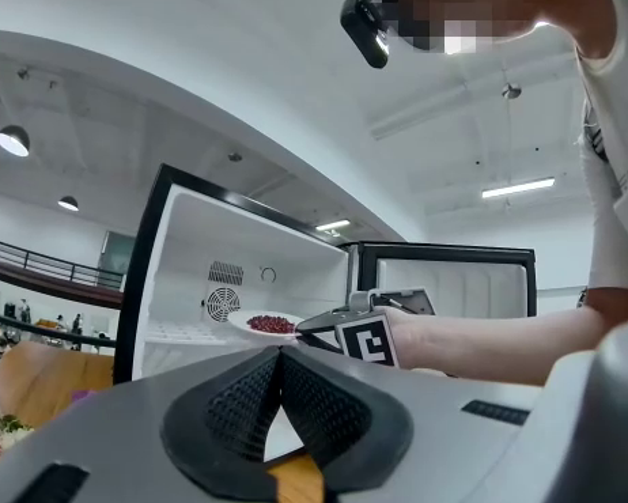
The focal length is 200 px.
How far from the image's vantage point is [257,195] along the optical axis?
12.442 ft

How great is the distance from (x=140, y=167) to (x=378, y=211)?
3.94 m

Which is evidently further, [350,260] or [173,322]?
[350,260]

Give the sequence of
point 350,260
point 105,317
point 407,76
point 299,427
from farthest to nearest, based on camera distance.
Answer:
point 105,317 > point 407,76 > point 350,260 > point 299,427

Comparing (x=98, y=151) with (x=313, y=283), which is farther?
(x=98, y=151)

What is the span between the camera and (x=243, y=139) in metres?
1.34

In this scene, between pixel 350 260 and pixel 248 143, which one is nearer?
pixel 350 260

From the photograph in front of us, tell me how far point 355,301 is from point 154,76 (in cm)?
150.7

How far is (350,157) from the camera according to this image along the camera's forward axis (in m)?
2.25

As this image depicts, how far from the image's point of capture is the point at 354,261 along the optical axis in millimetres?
453

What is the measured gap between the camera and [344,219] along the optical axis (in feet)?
15.60

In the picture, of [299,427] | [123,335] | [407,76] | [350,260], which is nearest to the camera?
[299,427]

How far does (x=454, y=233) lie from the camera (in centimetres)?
443.9

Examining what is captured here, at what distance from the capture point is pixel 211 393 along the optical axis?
5.7 centimetres

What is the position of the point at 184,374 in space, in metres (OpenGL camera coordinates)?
(-0.051, -0.052, -0.067)

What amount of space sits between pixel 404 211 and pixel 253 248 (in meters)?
3.54

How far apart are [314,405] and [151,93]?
1.62 meters

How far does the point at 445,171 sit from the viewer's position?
3.47 metres

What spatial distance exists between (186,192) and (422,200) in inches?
197.02

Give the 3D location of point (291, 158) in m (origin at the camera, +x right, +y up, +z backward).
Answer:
(-0.168, 0.760, -1.576)

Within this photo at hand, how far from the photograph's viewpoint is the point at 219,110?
42.04 inches

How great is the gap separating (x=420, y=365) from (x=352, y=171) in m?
2.31

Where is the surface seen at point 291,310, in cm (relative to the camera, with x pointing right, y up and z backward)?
(-5.7, -15.8, -53.1)
